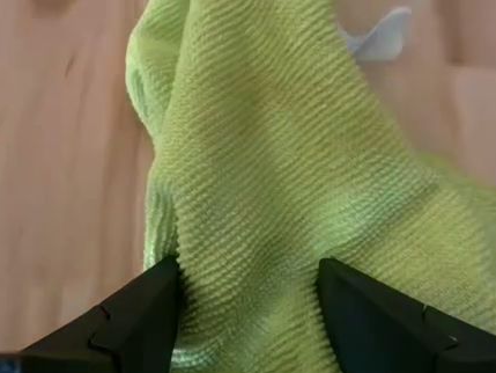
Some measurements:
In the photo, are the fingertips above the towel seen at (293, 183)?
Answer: No.
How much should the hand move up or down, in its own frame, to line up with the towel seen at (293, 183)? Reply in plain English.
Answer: The TCP, moving up or down in the gripper's frame to center on the towel seen at (293, 183), needs to go 0.027 m up.
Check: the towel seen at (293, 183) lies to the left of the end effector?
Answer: no
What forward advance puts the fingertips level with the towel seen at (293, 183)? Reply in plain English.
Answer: The approach-axis offset between the TCP and the towel seen at (293, 183) is 0.005 m.
